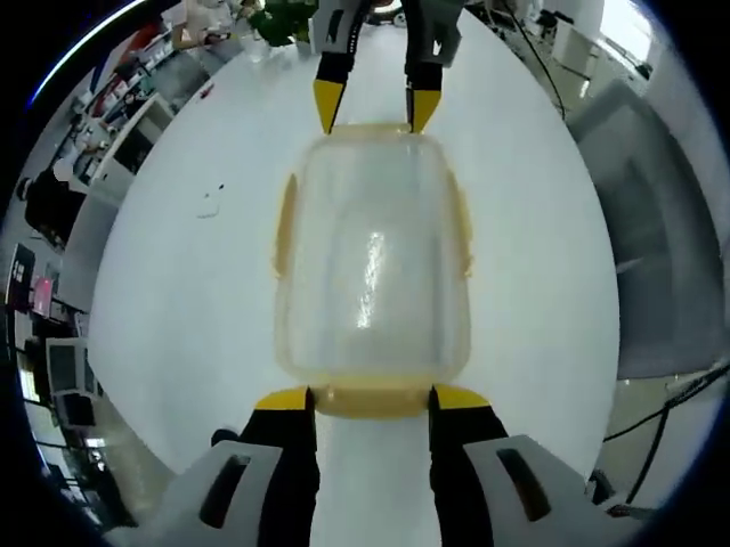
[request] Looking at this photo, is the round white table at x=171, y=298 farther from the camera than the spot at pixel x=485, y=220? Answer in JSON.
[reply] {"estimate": true}
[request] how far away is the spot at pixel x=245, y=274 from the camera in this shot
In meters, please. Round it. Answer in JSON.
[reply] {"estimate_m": 0.27}
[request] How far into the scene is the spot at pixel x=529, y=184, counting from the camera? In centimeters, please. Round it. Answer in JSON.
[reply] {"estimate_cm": 25}
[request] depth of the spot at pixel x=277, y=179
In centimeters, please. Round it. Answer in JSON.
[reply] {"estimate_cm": 30}
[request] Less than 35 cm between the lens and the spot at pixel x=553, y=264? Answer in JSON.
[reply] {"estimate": true}
